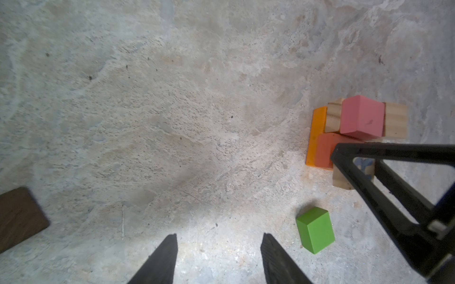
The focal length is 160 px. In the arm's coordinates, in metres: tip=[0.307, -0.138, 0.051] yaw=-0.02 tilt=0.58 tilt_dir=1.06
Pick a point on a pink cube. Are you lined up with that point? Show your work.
Pink cube: pixel (362, 111)
Going straight down, the gripper lands at: (202, 215)
Error right in the picture ≈ 0.125 m
Error up in the picture ≈ 0.083 m
Picture right, in the arm's axes = (cos(yaw), sin(yaw)) = (cos(-0.02), sin(-0.02)) = (1.000, -0.020)
Picture up, in the arm's axes = (-sin(yaw), cos(yaw)) = (0.020, 1.000)
Move = error right * picture right + error up * picture up = 0.125 * (1.000, -0.020) + 0.083 * (0.020, 1.000) = (0.127, 0.081) m
New position = tip + move = (0.307, -0.138) + (0.127, 0.081) = (0.434, -0.057) m
Distance to move = sqrt(0.127^2 + 0.081^2) = 0.151 m
Lined up (within 0.02 m)? 0.151 >= 0.02, so no
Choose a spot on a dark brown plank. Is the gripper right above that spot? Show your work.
Dark brown plank: pixel (32, 223)
Going straight down, the gripper lands at: (202, 215)
Error right in the picture ≈ -0.113 m
Error up in the picture ≈ 0.009 m, ignoring height (the point only appears below the landing spot because of the viewpoint)
Picture right, in the arm's axes = (cos(yaw), sin(yaw)) = (cos(-0.02), sin(-0.02)) = (1.000, -0.020)
Picture up, in the arm's axes = (-sin(yaw), cos(yaw)) = (0.020, 1.000)
Move = error right * picture right + error up * picture up = -0.113 * (1.000, -0.020) + 0.009 * (0.020, 1.000) = (-0.113, 0.011) m
New position = tip + move = (0.307, -0.138) + (-0.113, 0.011) = (0.194, -0.127) m
Distance to move = sqrt((-0.113)^2 + 0.011^2) = 0.114 m
Lined up (within 0.02 m)? 0.114 >= 0.02, so no
